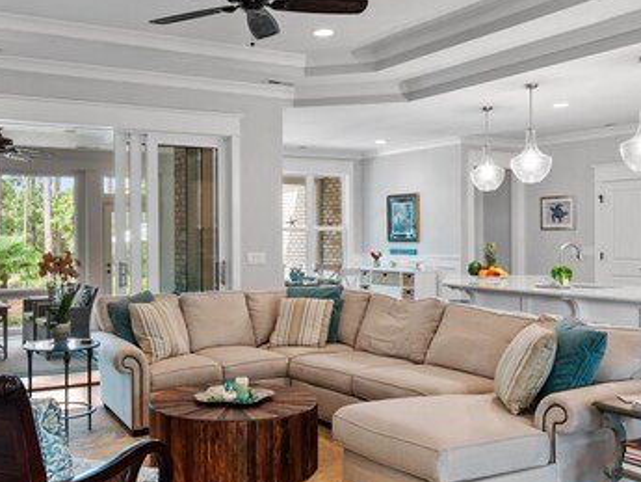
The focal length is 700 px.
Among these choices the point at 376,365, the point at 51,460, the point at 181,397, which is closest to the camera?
the point at 51,460

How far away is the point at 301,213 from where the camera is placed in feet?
35.1

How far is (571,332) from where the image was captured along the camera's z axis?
341 centimetres

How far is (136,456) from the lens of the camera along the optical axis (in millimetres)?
2259

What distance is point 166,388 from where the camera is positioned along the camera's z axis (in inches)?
173

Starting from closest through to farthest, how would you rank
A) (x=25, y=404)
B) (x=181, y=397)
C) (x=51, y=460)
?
(x=25, y=404) < (x=51, y=460) < (x=181, y=397)

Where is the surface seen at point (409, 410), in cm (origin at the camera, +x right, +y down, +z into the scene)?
(40, 77, 323)

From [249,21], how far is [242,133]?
2.60m

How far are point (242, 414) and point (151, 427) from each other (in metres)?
0.54

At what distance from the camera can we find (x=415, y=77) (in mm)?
6594

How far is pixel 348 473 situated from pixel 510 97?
4616mm

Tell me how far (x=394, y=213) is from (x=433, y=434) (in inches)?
304

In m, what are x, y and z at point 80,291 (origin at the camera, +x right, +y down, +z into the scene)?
(-2.33, 0.49, 6.61)

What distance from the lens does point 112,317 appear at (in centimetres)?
482

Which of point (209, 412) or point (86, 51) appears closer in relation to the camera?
point (209, 412)

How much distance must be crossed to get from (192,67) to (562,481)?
4.29m

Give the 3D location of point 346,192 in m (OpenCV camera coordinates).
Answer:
(0.39, -0.75, 11.06)

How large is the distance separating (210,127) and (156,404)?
3239 mm

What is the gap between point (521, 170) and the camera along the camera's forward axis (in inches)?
247

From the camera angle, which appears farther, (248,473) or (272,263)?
(272,263)

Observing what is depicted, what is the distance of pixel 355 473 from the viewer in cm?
330

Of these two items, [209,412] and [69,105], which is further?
[69,105]

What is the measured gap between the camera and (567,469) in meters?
3.18
